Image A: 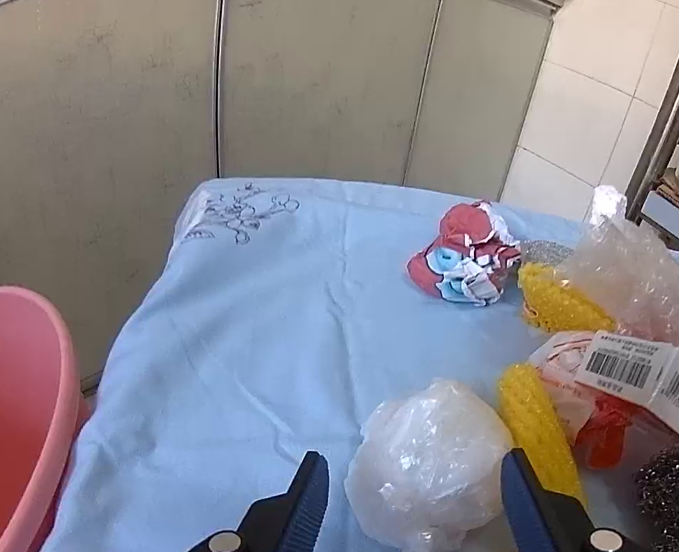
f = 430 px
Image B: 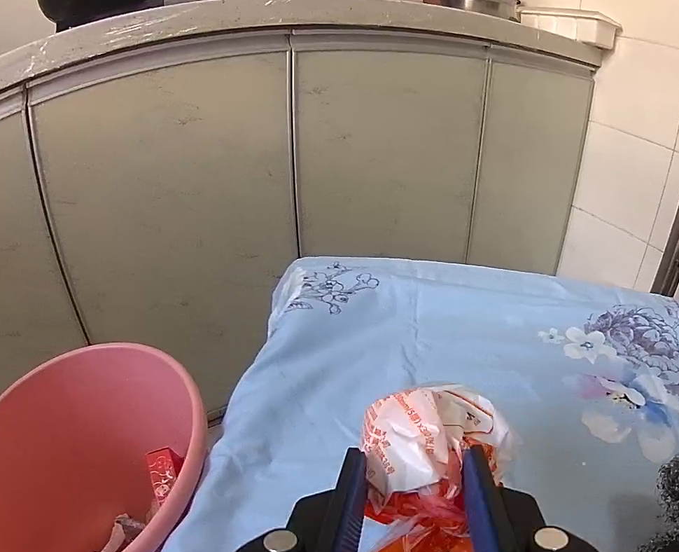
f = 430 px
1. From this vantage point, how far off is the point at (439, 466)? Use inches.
4.2
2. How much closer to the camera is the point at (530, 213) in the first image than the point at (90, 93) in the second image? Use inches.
6.1
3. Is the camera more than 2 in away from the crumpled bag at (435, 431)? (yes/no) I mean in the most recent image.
Yes.
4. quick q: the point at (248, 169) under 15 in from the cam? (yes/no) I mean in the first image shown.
No.
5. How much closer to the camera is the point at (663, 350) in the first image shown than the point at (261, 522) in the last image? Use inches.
3.7
